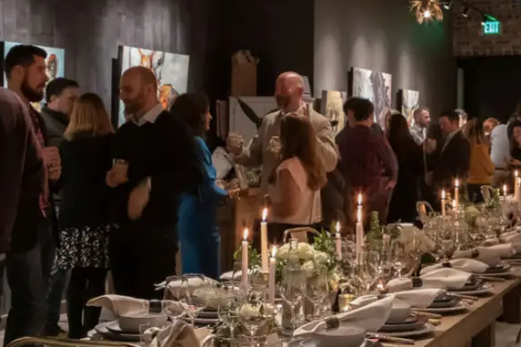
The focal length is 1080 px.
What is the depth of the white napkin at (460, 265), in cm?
461.7
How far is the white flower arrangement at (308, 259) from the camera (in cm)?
352.7
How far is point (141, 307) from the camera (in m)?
3.256
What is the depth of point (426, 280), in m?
4.133
